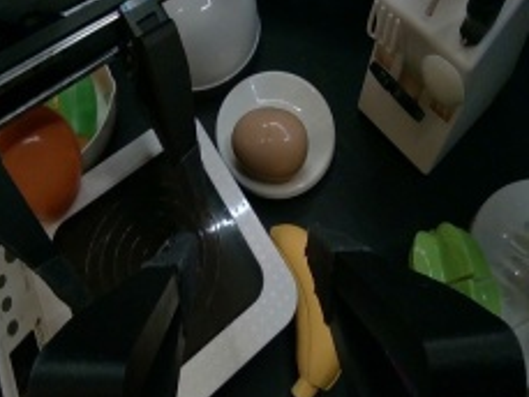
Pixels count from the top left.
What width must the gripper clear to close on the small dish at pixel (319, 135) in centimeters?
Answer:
8.7
